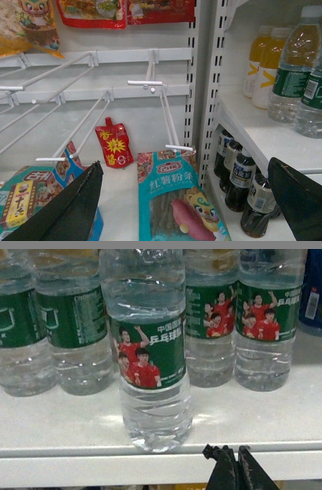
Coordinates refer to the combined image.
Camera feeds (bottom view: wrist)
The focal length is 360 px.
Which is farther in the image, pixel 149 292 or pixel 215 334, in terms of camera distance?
pixel 215 334

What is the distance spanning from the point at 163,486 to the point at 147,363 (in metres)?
0.295

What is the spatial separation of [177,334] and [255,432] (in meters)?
0.127

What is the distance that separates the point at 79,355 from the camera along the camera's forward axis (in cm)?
36.8

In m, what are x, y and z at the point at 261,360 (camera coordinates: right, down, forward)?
(0.104, -0.009, 0.363)

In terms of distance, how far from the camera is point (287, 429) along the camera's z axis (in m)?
0.327

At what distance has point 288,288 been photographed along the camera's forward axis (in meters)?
0.322

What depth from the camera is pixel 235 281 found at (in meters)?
0.341

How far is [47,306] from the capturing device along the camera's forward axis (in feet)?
1.128

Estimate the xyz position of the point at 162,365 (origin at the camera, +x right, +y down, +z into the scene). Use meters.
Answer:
(0.002, -0.003, 0.274)

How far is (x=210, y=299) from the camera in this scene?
13.39 inches

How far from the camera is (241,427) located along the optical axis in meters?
0.335

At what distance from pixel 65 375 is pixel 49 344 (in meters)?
0.036

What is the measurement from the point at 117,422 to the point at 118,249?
0.563 feet

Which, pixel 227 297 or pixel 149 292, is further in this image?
pixel 227 297

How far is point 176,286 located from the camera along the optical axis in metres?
0.256

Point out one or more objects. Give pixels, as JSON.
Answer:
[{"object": "water", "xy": [144, 334]}]
